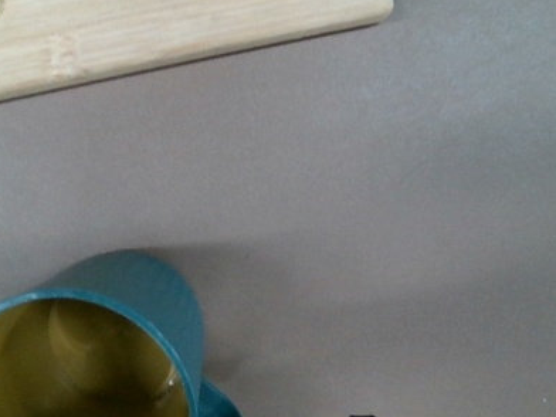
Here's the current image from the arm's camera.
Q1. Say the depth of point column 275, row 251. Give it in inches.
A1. 10.1 inches

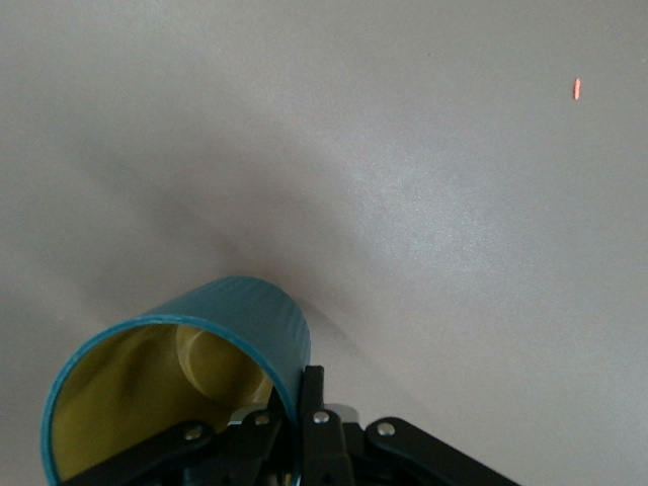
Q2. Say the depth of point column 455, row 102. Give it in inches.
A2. 8.7 inches

